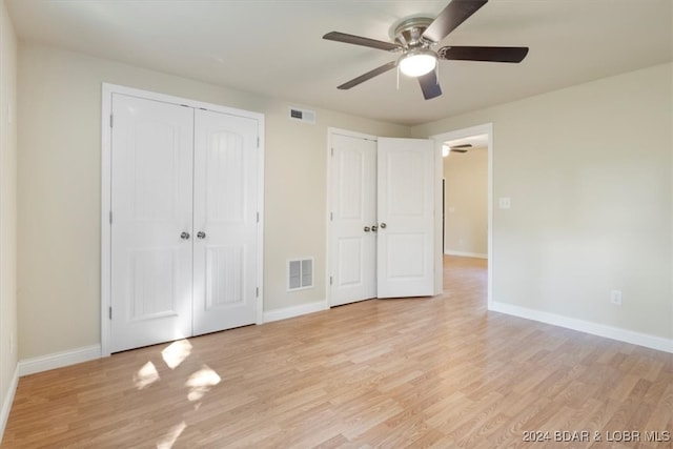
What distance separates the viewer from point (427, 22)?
6.81 ft

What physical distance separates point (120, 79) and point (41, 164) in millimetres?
908

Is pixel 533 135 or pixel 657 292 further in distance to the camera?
pixel 533 135

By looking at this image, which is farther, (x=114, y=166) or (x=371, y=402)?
(x=114, y=166)

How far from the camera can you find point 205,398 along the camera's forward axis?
2109 mm

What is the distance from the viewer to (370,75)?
7.97 ft

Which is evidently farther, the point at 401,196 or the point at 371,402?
the point at 401,196

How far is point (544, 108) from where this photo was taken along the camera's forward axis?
3.54 meters

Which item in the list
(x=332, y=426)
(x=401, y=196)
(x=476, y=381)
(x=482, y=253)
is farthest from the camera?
(x=482, y=253)

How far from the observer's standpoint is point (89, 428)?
1.81 metres

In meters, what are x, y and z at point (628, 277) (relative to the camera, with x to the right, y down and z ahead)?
(2.68, 0.48, 3.02)

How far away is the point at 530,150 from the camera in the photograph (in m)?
3.67

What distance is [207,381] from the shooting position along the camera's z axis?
2.32m

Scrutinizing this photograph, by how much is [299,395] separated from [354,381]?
1.36 ft

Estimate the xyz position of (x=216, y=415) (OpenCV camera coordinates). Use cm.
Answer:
(-70, 112, 192)

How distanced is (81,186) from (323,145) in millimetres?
2414

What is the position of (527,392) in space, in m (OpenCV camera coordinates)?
(1.26, 1.11, 2.17)

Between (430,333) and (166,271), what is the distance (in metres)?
2.55

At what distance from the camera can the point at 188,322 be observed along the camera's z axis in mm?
3105

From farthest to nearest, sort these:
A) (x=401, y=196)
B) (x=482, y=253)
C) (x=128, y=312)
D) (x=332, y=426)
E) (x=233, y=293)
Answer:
(x=482, y=253), (x=401, y=196), (x=233, y=293), (x=128, y=312), (x=332, y=426)

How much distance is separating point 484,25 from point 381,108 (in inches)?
74.1

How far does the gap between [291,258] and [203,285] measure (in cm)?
100

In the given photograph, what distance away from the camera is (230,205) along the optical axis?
10.9 ft
